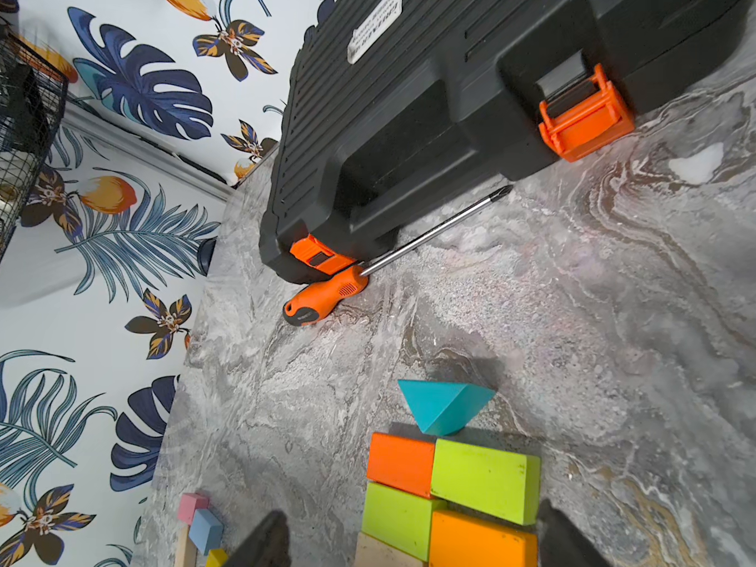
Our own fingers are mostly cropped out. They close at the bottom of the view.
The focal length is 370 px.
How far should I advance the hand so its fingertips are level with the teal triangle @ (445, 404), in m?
0.106 meters
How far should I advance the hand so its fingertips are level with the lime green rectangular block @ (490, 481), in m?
0.077 meters
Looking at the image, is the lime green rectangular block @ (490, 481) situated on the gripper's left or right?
right
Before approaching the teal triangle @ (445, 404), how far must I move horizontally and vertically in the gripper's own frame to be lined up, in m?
0.015 meters right / 0.046 meters down
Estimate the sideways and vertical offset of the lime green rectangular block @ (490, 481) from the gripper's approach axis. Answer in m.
0.038 meters right / 0.070 meters down
